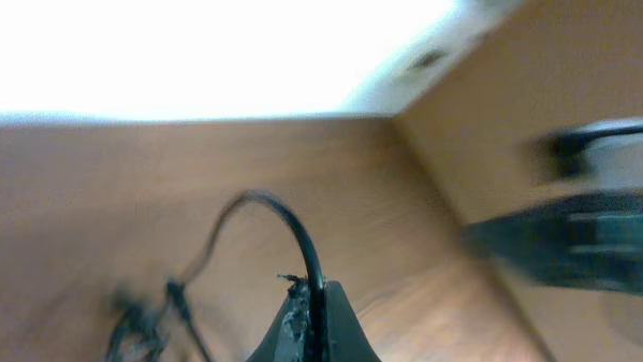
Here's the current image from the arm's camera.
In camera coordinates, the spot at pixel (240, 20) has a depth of 47.0 cm.
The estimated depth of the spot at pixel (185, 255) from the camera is 45.7 cm.
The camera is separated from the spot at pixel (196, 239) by 47.8 cm.
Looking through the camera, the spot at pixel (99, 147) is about 46.8 cm away.
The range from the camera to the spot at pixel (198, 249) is 47.2 cm.
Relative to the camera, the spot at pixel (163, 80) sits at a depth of 49.6 cm.
